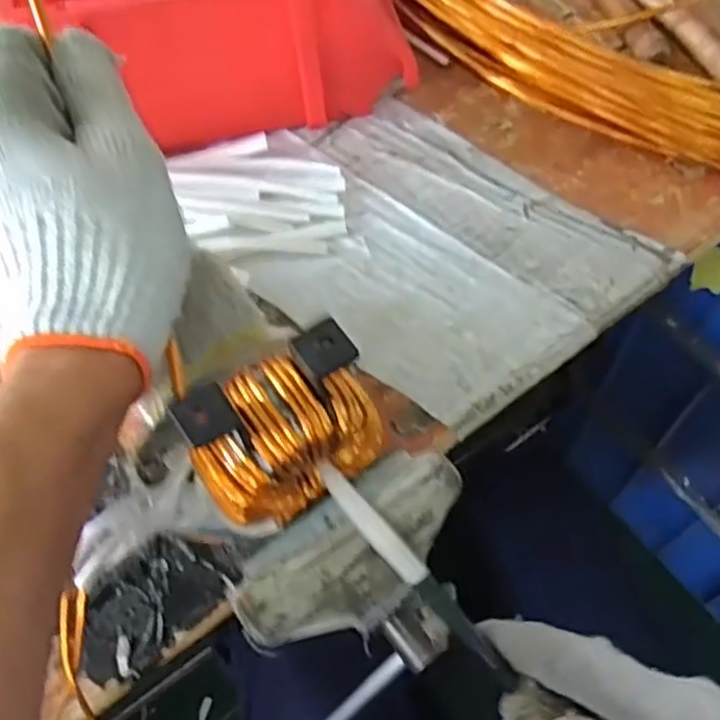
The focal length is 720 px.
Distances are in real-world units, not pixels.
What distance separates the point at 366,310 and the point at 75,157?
0.812ft

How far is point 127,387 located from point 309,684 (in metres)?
0.254

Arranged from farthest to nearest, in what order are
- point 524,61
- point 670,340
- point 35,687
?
point 670,340, point 524,61, point 35,687

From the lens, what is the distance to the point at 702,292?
0.775m

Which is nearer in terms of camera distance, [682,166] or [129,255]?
[129,255]

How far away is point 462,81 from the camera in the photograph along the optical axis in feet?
1.997

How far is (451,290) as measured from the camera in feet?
1.662

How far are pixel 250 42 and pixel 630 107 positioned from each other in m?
0.292

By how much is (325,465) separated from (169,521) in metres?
0.069

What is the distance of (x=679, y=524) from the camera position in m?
1.069

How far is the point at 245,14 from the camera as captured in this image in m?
0.506

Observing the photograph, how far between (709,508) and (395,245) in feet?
2.384

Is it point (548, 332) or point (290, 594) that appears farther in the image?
point (548, 332)

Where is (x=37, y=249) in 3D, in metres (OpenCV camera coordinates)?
(-0.111, -0.035, 0.276)

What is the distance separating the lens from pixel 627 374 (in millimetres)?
978

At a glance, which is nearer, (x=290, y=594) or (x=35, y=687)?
(x=35, y=687)

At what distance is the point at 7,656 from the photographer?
0.221m

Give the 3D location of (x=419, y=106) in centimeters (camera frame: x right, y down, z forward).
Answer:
(5.1, -19.1, 60.2)

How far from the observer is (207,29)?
0.509 meters

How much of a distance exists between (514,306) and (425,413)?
0.104 metres

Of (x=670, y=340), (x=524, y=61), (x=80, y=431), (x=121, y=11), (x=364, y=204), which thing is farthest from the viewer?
(x=670, y=340)

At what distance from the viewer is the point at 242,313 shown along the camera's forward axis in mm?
367

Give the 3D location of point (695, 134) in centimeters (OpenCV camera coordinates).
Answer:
(26.2, -16.9, 57.2)
